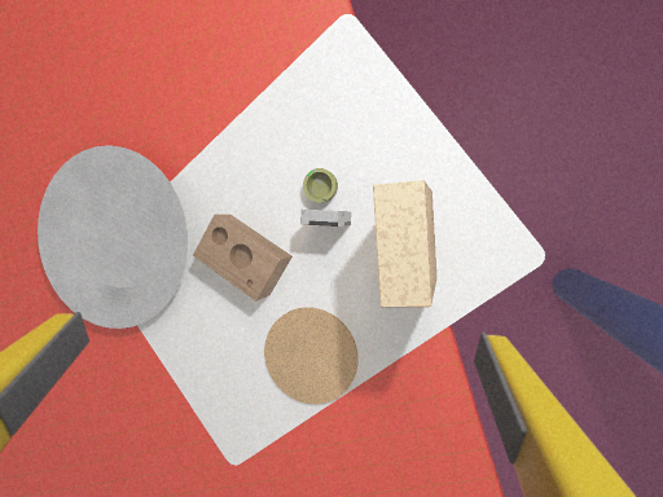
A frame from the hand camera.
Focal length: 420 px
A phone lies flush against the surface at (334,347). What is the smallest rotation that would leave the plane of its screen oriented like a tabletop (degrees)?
about 0°
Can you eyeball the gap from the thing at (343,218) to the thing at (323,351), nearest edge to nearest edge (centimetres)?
about 8.9 cm
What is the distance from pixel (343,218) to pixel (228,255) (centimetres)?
about 12.6 cm
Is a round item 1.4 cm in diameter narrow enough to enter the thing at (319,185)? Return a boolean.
true
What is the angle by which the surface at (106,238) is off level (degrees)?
about 0°
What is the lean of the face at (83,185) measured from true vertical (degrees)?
about 69°
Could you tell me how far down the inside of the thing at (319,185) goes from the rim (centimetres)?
about 1.4 cm
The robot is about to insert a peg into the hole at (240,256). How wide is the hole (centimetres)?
about 2.5 cm
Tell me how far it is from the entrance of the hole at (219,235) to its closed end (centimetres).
about 1.1 cm
